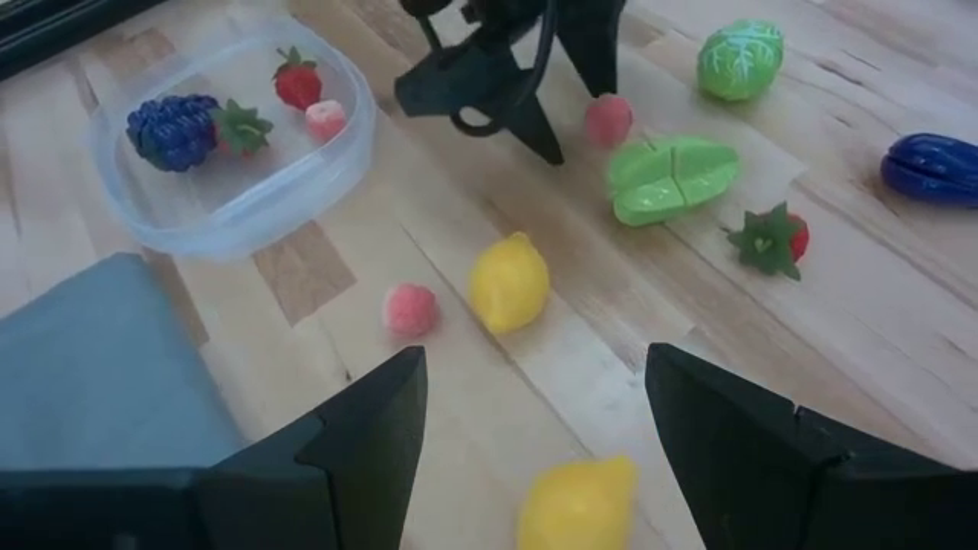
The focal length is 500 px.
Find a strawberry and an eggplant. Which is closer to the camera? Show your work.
Strawberry: at (297, 78), depth ≈ 35.1 cm
Eggplant: at (928, 168), depth ≈ 26.7 cm
Comparison: 26.7 < 35.1
Closer: eggplant
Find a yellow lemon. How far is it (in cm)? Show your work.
Location: (511, 277)
Endpoints: (486, 251), (532, 320)
Span in pixels = sqrt((532 - 486)^2 + (320 - 251)^2) = 83 px
Actual span ≈ 4.2 cm
Depth = focal length * actual span / span in pixels = 500 * 4.2 / 83 = 25.3 cm
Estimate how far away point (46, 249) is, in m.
0.344
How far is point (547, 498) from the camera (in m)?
0.204
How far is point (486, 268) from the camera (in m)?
0.255
